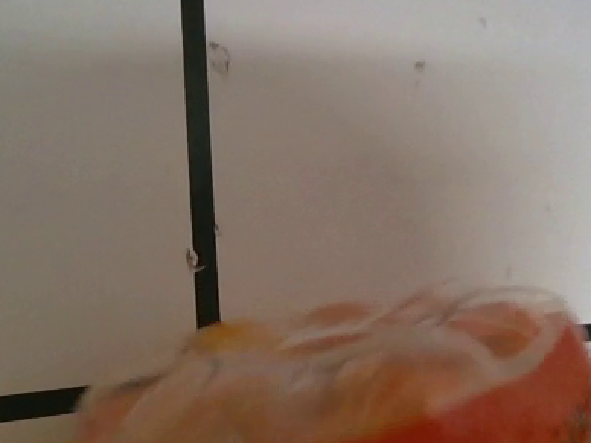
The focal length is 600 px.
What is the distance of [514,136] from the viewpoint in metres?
0.126

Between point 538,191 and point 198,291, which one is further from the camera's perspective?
point 538,191

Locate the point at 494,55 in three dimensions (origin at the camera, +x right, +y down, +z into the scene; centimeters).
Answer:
(4.2, -3.5, 12.6)

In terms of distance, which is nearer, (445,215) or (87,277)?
(87,277)

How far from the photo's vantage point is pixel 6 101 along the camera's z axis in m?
0.097

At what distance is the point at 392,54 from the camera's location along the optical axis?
0.118m

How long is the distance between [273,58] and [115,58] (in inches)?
1.06

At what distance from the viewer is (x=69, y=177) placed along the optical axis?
0.324ft

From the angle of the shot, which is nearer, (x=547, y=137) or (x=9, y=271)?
(x=9, y=271)

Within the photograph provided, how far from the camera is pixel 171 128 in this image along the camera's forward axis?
10.4 cm

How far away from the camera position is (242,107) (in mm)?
108

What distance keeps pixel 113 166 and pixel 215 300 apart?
0.091 ft

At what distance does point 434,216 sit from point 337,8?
4.4cm

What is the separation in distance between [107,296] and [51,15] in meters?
0.045

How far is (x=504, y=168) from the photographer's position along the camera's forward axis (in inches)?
4.90

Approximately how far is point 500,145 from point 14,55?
0.298ft

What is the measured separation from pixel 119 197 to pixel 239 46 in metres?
0.034

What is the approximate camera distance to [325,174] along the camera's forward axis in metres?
0.112

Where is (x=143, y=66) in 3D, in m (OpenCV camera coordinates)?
(-0.025, -0.026, 0.104)

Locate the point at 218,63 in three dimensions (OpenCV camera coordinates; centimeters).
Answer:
(-1.3, -2.7, 10.8)

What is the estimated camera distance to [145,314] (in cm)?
10.1
